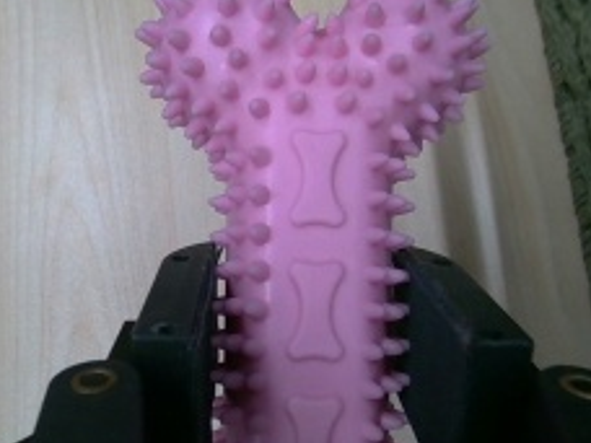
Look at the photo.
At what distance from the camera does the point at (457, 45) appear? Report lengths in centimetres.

8.2 cm

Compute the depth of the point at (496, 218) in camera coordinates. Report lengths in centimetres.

19.4 cm

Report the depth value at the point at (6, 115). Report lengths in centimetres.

20.0 cm

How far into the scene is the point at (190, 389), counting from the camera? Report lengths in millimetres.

65 mm

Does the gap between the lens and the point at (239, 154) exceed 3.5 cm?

yes

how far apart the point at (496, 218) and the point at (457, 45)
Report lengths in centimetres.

12.3 cm

